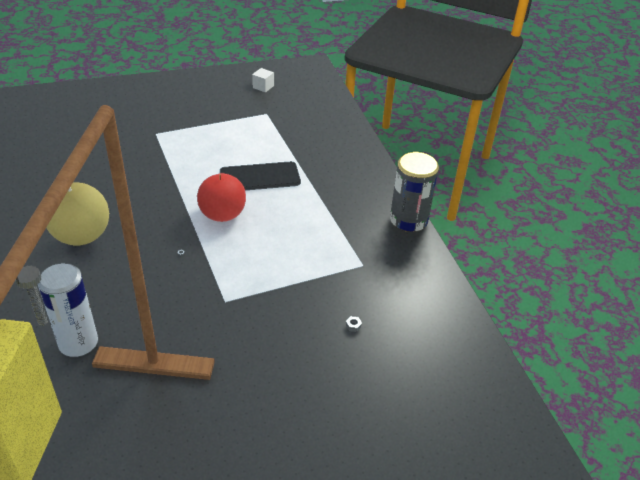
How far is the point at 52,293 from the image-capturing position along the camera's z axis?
0.864 meters

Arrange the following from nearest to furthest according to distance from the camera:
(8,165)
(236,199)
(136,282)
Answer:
(136,282)
(236,199)
(8,165)

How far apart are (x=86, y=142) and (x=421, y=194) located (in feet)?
2.020

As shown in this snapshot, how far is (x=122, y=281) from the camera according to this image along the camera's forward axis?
1.062m

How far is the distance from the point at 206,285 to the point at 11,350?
23.31 inches

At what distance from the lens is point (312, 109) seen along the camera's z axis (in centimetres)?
144.9

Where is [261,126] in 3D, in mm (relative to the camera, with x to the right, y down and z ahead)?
(-117, -227, 1391)

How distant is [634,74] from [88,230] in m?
2.882

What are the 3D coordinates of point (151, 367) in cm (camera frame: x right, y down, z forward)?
(-22.5, 17.1, 93.2)

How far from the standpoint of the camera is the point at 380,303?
1052mm

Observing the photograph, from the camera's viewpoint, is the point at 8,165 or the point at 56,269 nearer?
the point at 56,269

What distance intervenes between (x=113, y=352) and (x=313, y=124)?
2.158 ft

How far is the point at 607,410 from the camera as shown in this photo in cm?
168.5

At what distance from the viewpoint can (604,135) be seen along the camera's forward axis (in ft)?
8.493

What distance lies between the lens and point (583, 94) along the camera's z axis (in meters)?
2.806

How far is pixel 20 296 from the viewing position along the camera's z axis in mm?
1031

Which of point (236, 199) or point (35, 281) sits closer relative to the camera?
point (35, 281)
